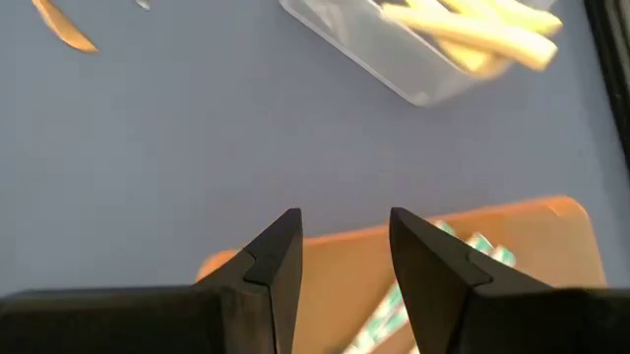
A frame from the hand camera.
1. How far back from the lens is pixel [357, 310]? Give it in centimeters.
From where the picture was taken, pixel [357, 310] is about 25.1 centimeters away.
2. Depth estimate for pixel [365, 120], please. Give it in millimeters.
In camera coordinates, pixel [365, 120] has a depth of 276 millimeters.
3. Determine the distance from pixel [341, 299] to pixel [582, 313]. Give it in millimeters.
Straight-line distance, pixel [341, 299] to pixel [582, 313]: 229 millimeters.
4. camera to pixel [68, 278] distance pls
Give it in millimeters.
Pixel [68, 278] appears at a camera distance of 237 millimeters.
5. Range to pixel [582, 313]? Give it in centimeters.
The distance between the lens and pixel [582, 313] is 3.7 centimeters.
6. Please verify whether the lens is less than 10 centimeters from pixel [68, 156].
no
